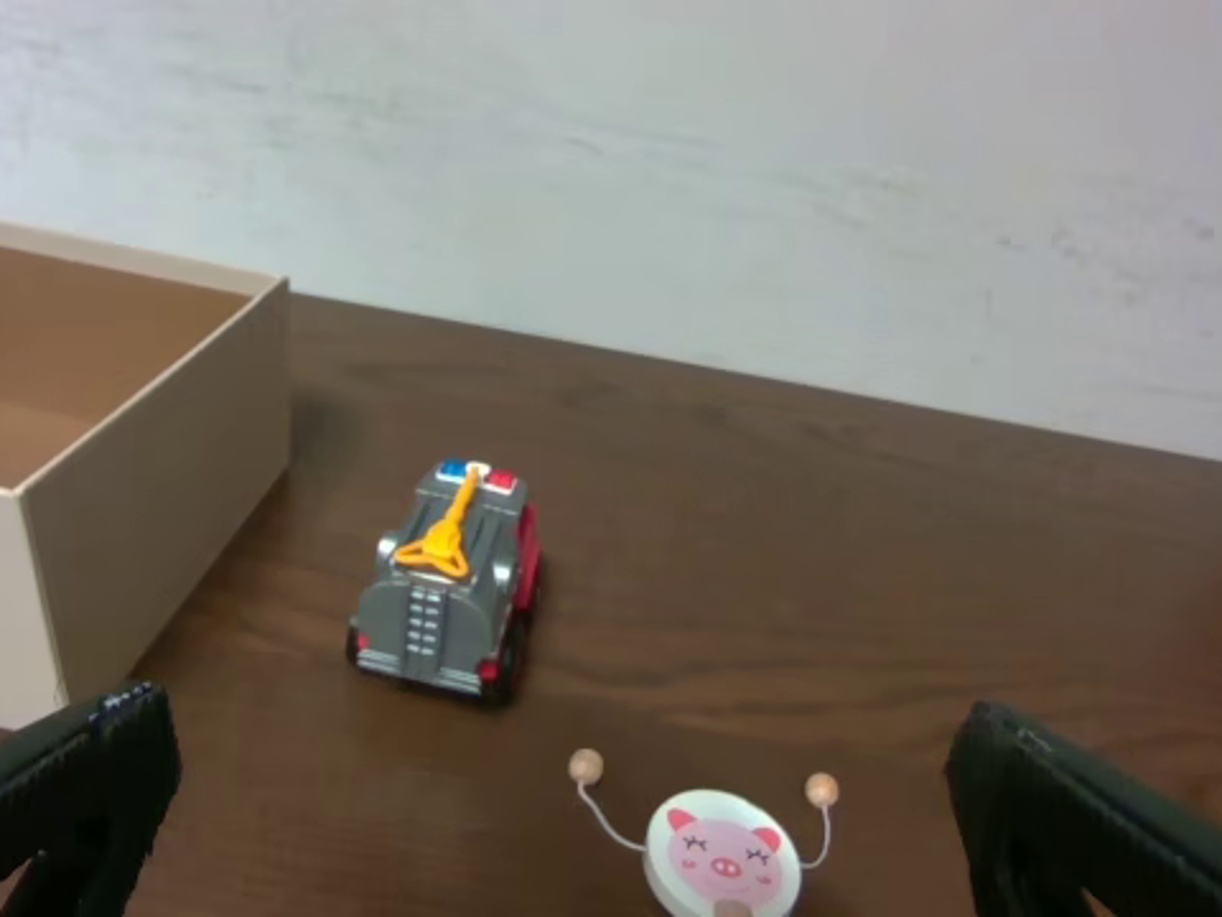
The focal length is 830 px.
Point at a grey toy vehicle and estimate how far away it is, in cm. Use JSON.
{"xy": [446, 602], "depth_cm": 26.9}
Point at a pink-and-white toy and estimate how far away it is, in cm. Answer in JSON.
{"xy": [724, 864], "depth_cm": 26.0}
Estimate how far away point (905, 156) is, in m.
0.53
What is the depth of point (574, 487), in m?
0.45
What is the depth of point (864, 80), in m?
0.51
